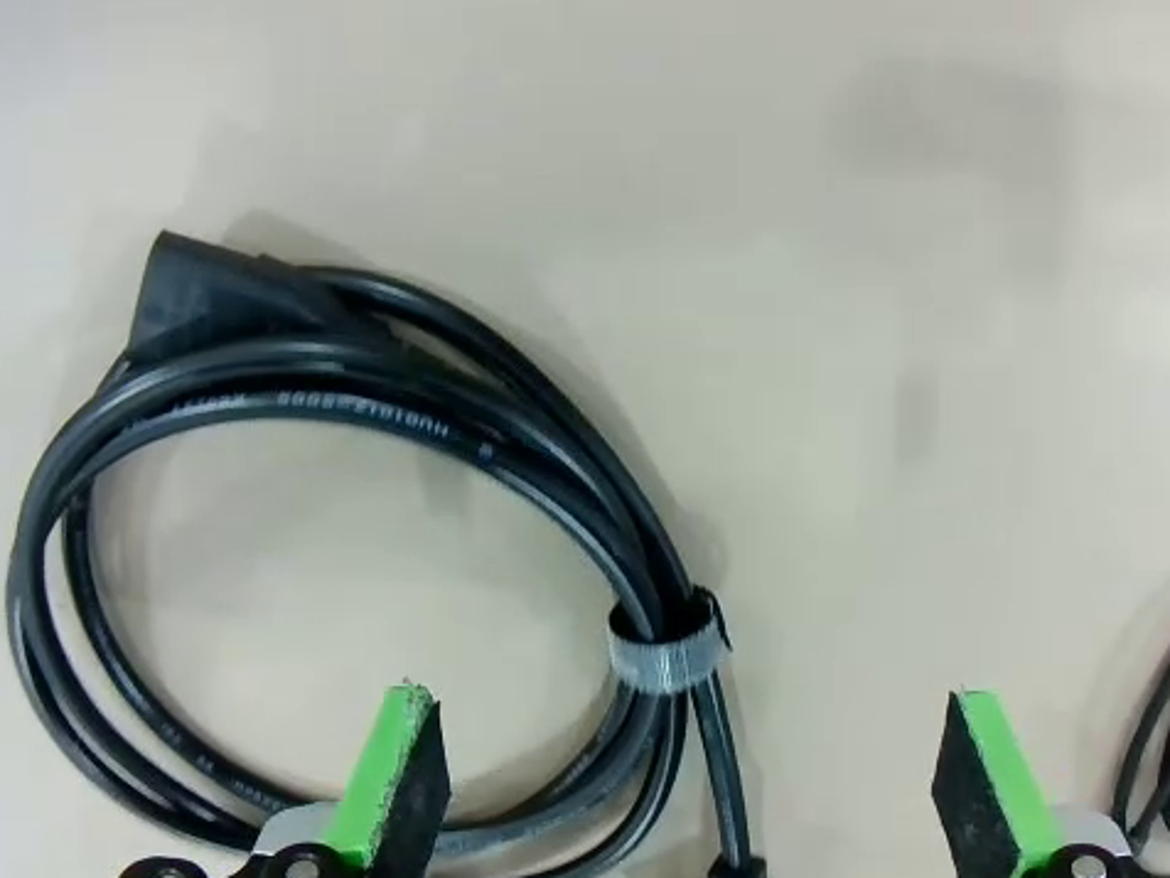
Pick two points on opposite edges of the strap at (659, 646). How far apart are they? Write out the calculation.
Physical span ~ 2.3 cm
Edges: (609, 654), (726, 637)
Span in the image = sqrt((726 - 609)**2 + (654 - 637)**2) = 118 px
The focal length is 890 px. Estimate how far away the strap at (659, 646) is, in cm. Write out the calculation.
Distance = focal length * physical span / span in the image = 890 * 2.3 / 118 = 17.3 cm
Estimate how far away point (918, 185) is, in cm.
15.6
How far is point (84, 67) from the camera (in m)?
0.131
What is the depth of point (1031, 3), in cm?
14.3
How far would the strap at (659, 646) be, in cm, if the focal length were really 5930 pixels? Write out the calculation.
Distance = focal length * physical span / span in the image = 5930 * 2.3 / 118 = 115.6 cm
